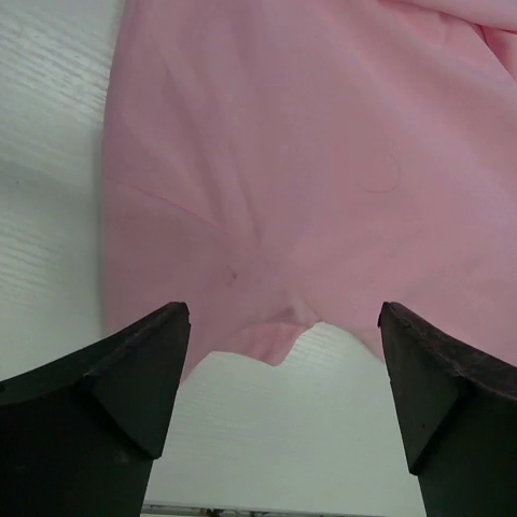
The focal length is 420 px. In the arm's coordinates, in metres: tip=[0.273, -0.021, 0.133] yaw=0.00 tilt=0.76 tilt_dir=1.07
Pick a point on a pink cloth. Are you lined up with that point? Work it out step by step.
Pink cloth: at (320, 161)
Where the gripper would land if lowered straight down: (207, 248)
Offset right in the image: about 0.075 m
Offset up in the image: about 0.052 m
Image right, in the arm's axes = (cos(yaw), sin(yaw)) = (cos(0.00), sin(0.00)) = (1.000, 0.000)
Image up, in the arm's axes = (-sin(yaw), cos(yaw)) = (0.000, 1.000)
Move = offset right * image right + offset up * image up = 0.075 * (1.000, 0.000) + 0.052 * (0.000, 1.000) = (0.075, 0.052) m
New position = tip + move = (0.273, -0.021) + (0.075, 0.052) = (0.348, 0.031) m
Length of the move = sqrt(0.075^2 + 0.052^2) = 0.091 m
Lined up (within 0.02 m)? 0.091 >= 0.02, so no
